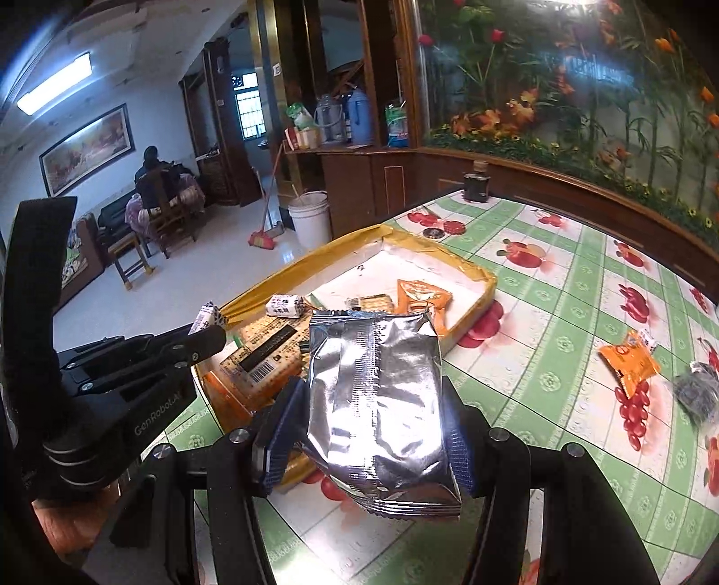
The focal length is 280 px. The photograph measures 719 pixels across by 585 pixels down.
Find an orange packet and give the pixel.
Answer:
[629,362]

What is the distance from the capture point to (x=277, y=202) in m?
2.32

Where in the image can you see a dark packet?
(697, 393)

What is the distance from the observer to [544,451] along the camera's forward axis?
0.221ft

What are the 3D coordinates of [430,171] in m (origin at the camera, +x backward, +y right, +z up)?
(-1.293, 0.330, 0.725)

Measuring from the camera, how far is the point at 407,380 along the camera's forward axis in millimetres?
106

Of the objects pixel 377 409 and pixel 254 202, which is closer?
pixel 377 409

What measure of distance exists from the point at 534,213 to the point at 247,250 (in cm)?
223.0

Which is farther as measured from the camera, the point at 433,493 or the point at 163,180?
the point at 163,180

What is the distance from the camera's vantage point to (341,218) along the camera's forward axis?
1755 mm

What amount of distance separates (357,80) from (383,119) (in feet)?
1.66

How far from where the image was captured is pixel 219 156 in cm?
295.2

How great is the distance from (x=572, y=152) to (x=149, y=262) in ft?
12.47

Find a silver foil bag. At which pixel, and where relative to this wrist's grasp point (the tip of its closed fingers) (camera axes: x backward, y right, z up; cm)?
(378, 409), offset (2.9, 0.3, -0.1)

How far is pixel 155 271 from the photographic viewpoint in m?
2.25

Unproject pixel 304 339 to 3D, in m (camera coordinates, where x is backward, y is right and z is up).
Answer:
(-0.230, -0.053, -0.025)

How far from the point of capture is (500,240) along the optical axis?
0.41 m

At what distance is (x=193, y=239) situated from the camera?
2639 mm

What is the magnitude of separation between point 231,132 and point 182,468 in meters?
3.93

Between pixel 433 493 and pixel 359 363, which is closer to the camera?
pixel 433 493
